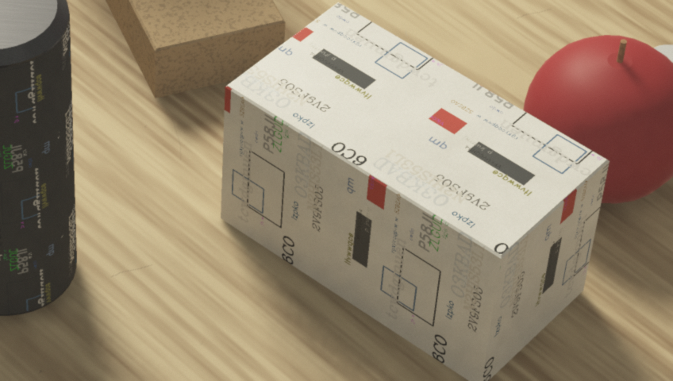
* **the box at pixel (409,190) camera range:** 830 mm
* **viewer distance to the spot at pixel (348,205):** 852 mm
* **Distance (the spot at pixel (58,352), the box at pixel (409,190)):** 146 mm
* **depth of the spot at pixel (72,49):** 979 mm
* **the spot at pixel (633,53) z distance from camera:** 904 mm
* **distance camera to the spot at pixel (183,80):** 959 mm
